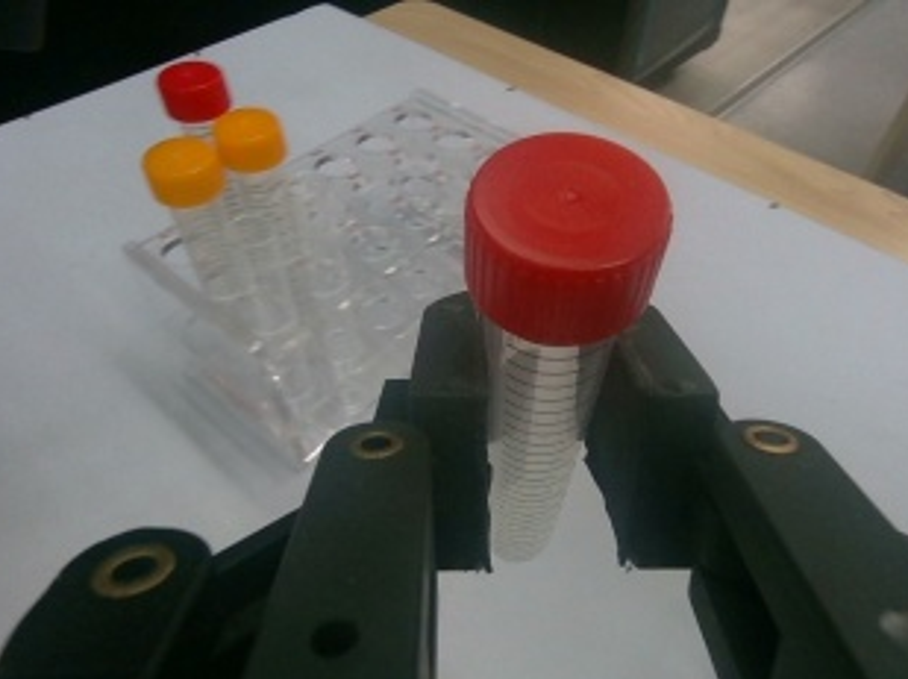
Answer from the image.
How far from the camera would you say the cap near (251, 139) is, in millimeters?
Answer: 190 millimeters
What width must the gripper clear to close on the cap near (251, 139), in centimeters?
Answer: 2.0 centimeters
